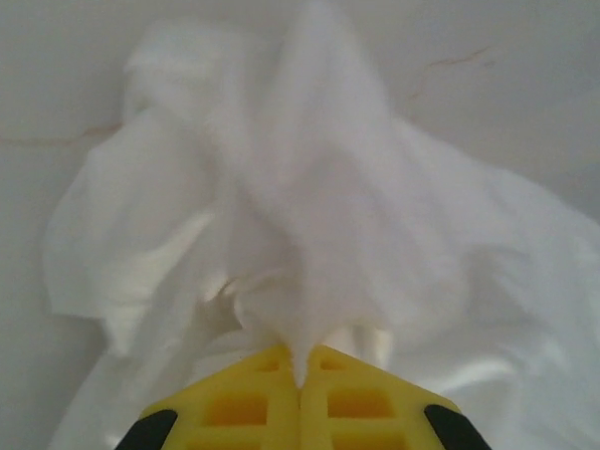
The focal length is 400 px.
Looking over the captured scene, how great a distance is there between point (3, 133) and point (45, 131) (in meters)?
0.01

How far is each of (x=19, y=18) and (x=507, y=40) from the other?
294 millimetres

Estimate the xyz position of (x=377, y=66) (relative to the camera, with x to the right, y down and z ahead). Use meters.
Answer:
(0.044, -0.090, 0.223)

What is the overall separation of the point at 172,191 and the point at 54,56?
69 millimetres

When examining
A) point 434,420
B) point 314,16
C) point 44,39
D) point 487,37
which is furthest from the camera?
point 487,37

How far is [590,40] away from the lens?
33.3 centimetres

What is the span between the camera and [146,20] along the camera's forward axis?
6.64 inches

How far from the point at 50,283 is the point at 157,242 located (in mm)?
39

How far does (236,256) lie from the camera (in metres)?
0.16

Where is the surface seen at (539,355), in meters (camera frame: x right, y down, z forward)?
(0.141, 0.076, 0.233)

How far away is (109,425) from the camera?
0.14 m

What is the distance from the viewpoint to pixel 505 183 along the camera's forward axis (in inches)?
10.03

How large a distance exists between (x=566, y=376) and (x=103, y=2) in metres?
0.32

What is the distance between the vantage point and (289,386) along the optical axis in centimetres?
7.2

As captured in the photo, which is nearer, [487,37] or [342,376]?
[342,376]

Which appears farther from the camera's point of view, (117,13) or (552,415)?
(552,415)

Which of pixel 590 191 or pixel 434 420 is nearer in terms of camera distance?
pixel 434 420

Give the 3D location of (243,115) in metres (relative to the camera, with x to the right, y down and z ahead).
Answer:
(-0.025, -0.048, 0.173)

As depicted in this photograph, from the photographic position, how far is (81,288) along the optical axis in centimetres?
14.0

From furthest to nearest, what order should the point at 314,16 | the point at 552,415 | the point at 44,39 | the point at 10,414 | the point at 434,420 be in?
the point at 552,415
the point at 314,16
the point at 44,39
the point at 10,414
the point at 434,420

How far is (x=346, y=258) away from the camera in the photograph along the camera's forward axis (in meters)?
0.18

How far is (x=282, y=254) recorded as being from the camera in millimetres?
162

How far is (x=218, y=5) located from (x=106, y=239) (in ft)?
0.40
